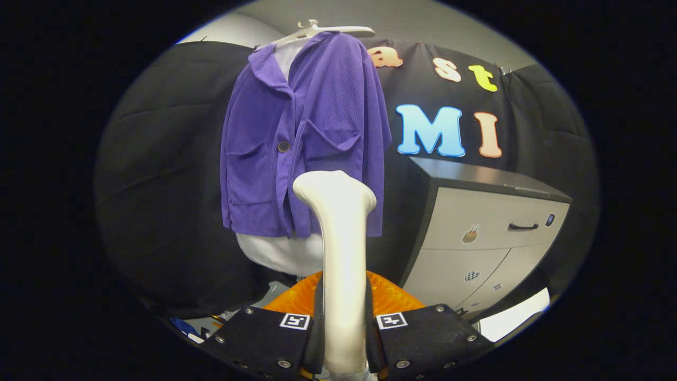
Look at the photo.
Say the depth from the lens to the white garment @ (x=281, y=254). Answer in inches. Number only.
14.5
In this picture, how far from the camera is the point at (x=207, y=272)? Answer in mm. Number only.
654
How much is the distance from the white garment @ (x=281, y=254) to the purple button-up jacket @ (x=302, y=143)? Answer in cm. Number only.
28.6
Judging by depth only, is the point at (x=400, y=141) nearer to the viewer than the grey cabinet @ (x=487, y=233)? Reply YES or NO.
NO
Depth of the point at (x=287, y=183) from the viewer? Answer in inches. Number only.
11.1
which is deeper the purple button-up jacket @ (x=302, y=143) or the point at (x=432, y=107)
point at (x=432, y=107)
